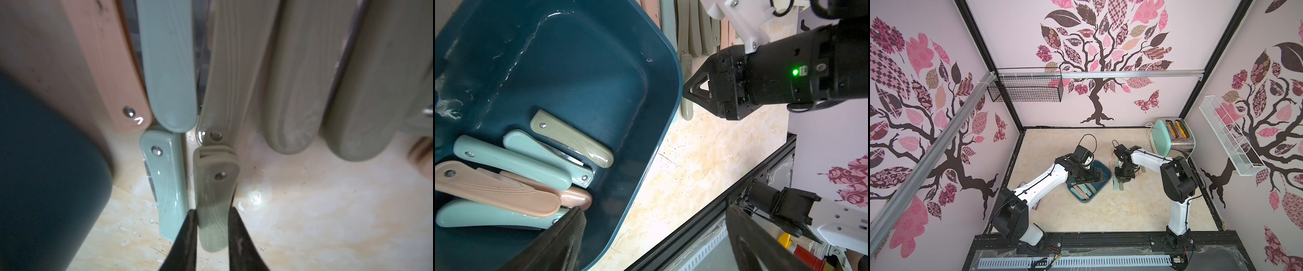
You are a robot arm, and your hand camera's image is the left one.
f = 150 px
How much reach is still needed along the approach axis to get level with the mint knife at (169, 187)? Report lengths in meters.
0.008 meters.

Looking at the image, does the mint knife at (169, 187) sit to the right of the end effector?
Nope.

